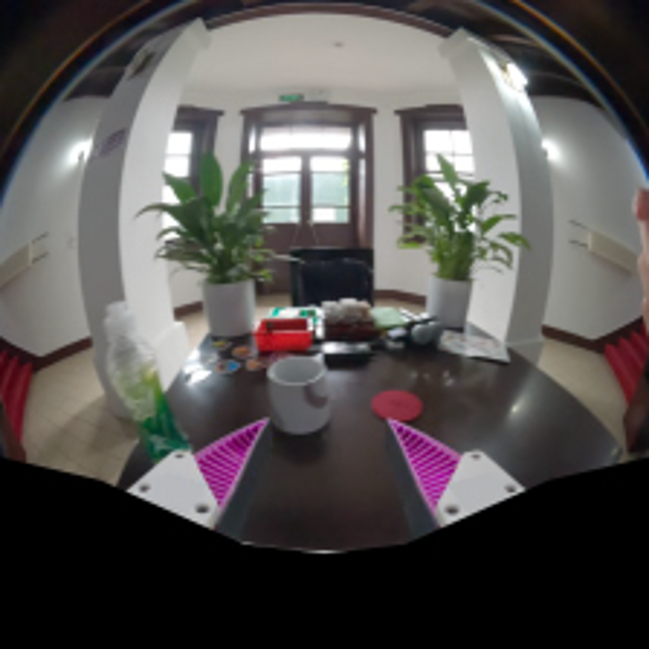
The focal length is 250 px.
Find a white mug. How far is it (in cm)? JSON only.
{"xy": [299, 395], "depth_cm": 33.3}
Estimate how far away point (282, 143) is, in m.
3.048
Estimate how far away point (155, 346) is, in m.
1.188
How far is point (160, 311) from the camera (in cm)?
132.1
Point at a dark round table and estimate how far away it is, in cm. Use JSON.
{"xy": [320, 479], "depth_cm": 27.6}
